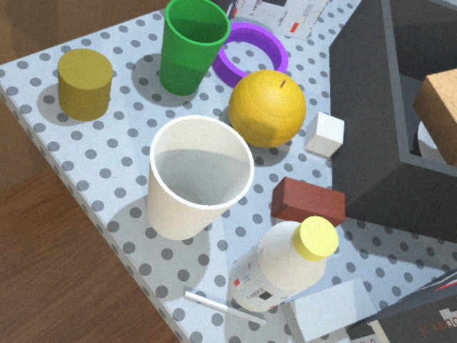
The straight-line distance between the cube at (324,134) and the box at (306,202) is 9.4 cm.
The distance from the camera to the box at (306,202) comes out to 44.6 cm.
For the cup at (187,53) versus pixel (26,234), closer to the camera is the cup at (187,53).
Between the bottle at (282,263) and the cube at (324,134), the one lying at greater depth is the cube.
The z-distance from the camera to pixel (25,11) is 77.7 cm.
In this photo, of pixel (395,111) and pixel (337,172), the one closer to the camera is pixel (395,111).
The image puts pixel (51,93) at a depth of 45.5 cm.
